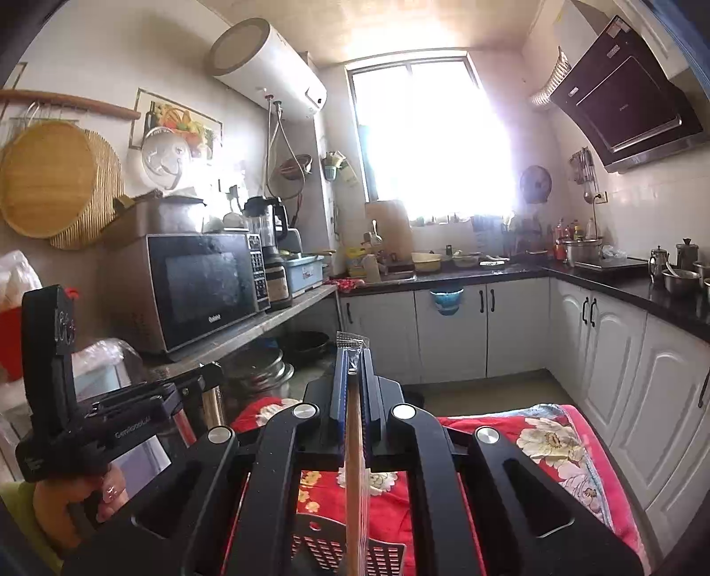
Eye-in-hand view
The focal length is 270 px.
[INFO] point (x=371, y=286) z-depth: 153 centimeters
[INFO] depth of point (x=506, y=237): 172 centimeters
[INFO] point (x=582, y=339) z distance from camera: 93 centimeters
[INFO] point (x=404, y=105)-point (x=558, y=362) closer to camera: point (x=558, y=362)
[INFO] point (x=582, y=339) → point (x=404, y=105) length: 213 centimeters
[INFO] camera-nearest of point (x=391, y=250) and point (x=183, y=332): point (x=183, y=332)
